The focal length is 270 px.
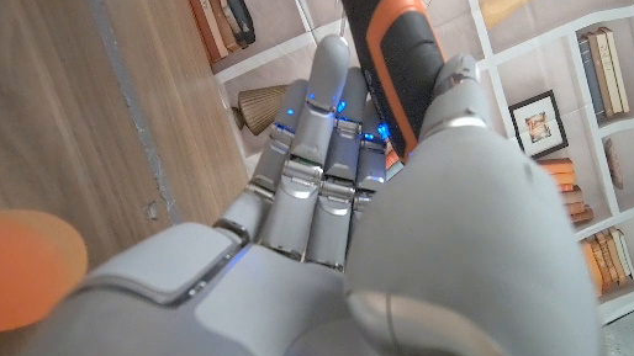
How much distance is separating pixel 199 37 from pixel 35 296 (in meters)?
0.50

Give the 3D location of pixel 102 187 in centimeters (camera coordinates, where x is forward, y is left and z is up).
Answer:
(19.5, 14.1, -0.7)

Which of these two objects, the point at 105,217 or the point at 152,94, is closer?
the point at 105,217

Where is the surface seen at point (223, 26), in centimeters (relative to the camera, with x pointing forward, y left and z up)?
(52.2, 16.1, 24.6)

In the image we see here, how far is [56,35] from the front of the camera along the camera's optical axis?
0.683ft

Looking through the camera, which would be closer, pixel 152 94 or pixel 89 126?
pixel 89 126

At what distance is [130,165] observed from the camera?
22.8 centimetres

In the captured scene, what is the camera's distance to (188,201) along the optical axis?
29.2 cm

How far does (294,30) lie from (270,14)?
0.05 metres

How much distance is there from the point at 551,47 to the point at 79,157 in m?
0.71

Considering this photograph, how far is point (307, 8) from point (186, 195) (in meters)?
0.38

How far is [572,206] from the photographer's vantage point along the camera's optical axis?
0.52 metres

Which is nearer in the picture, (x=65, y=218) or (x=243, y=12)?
(x=65, y=218)

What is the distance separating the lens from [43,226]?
115mm

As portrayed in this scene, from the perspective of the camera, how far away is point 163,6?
0.41m

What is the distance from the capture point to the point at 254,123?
1.713ft

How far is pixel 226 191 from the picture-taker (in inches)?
15.72

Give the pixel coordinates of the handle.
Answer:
[390, 42]
